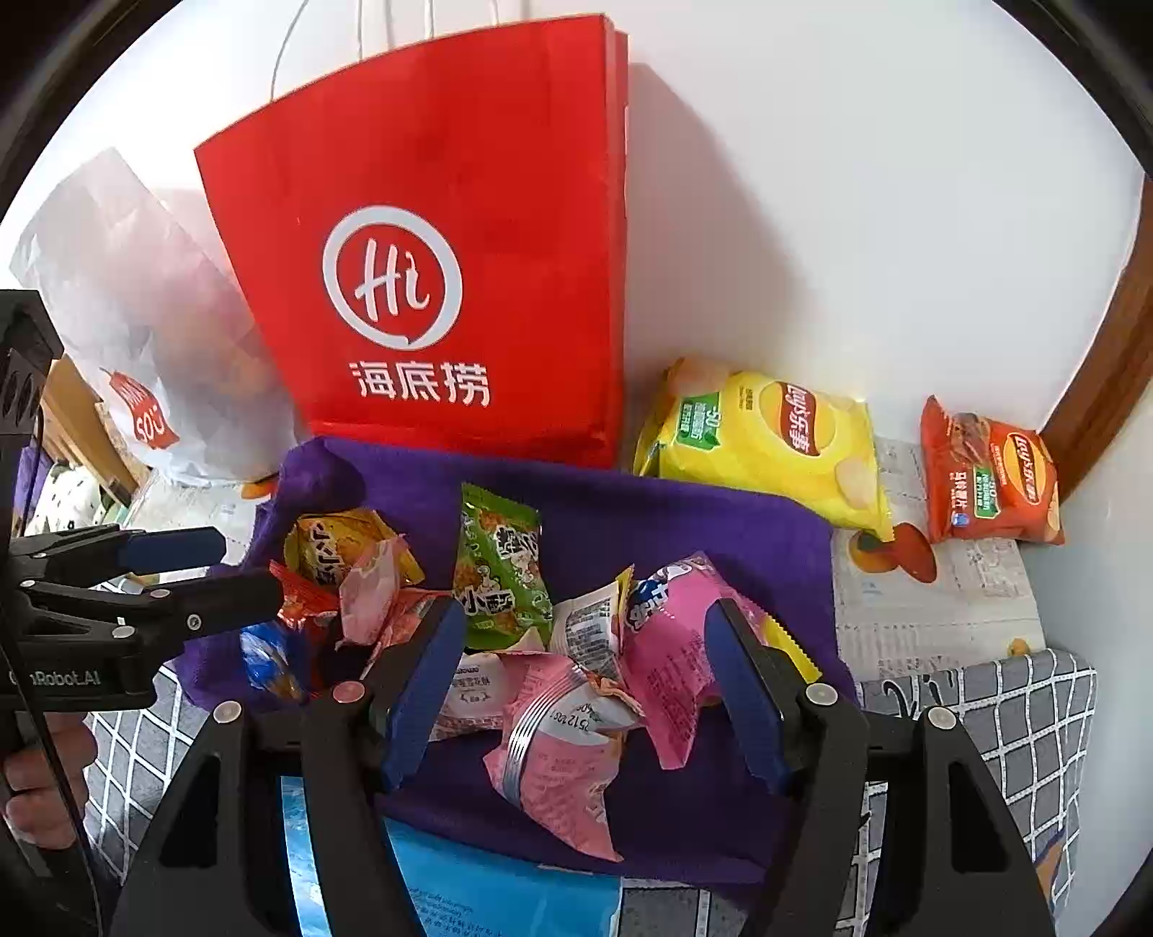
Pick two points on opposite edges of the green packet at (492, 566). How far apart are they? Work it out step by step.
Actual span: about 4.0 cm
Opposite edges: (456, 567), (539, 566)
Span in pixels = sqrt((539 - 456)^2 + (567 - 566)^2) = 83 px
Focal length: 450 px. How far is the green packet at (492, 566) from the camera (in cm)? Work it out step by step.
Distance from the camera = focal length * actual span / span in pixels = 450 * 4.0 / 83 = 21.7 cm
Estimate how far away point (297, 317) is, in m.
0.208
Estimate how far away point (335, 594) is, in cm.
21.4
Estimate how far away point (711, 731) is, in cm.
18.8
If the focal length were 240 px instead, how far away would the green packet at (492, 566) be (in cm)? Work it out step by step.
Distance from the camera = focal length * actual span / span in pixels = 240 * 4.0 / 83 = 11.6 cm
